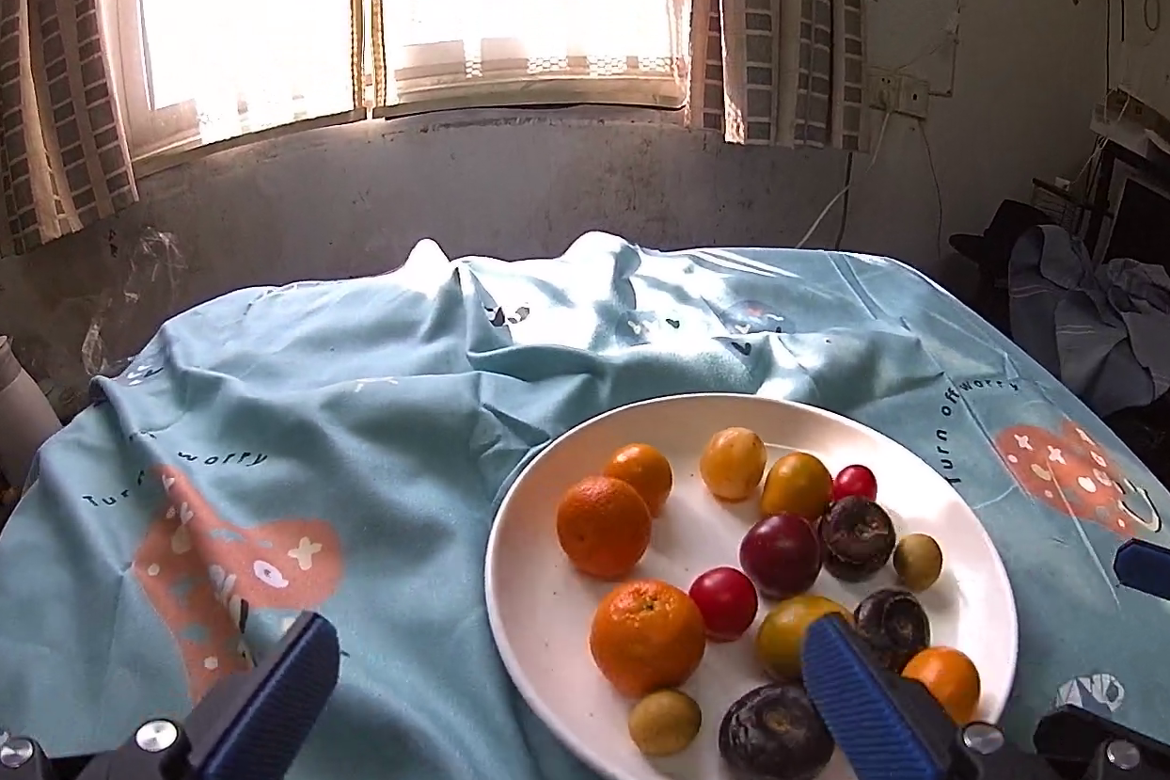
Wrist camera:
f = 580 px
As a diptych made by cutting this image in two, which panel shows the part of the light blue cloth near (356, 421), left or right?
left
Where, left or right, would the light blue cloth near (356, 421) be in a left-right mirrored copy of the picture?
right
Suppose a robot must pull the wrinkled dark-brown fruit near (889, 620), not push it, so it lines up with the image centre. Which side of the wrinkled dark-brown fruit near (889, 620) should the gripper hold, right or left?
left
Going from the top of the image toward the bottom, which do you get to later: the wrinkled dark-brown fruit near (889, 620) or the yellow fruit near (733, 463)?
the wrinkled dark-brown fruit
